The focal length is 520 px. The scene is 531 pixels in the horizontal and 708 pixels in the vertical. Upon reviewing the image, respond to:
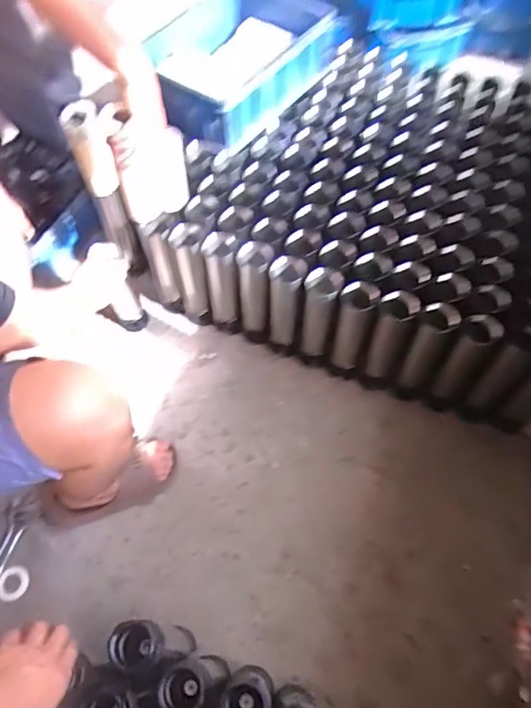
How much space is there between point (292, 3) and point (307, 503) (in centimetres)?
125.6

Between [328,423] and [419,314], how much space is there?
13.68 inches

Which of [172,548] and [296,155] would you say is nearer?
[172,548]

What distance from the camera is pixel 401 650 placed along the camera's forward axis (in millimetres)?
961

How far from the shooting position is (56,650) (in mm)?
578

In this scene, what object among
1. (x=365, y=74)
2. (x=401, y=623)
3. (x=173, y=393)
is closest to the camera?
(x=401, y=623)

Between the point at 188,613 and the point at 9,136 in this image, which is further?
the point at 9,136

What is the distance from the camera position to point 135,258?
1.367 m

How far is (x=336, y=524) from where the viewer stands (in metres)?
1.063

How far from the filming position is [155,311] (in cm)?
132.2

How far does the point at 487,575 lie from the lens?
3.327 feet

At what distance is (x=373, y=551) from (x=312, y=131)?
0.978m

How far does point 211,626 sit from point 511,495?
25.49 inches

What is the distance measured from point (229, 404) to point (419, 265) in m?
0.523

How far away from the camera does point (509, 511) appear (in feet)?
3.405

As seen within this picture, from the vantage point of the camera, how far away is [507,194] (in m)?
1.152

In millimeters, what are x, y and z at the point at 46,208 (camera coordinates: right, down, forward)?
(-582, -387, 1380)

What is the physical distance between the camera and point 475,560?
103.1 cm

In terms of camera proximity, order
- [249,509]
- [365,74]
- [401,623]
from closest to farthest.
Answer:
[401,623]
[249,509]
[365,74]

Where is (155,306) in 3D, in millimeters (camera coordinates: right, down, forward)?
(-281, -121, 1325)

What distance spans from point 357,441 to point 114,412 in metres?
0.640

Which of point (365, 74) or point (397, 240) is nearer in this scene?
point (397, 240)

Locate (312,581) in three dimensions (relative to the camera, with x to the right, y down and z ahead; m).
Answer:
(0.093, 0.444, 1.015)
